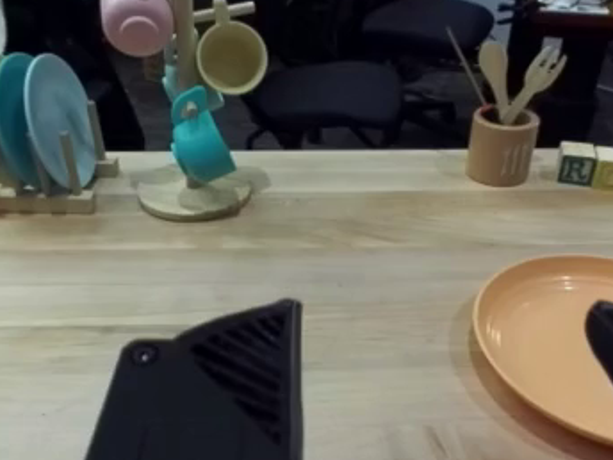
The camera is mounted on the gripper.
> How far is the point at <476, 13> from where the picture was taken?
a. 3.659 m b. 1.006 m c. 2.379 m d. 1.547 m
c
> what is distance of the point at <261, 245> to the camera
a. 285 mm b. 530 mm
b
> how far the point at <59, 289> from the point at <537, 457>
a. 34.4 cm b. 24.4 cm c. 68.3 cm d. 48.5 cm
a
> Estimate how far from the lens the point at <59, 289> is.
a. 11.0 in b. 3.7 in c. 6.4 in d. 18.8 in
d
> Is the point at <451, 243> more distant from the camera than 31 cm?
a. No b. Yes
b
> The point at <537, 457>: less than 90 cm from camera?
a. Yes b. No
a
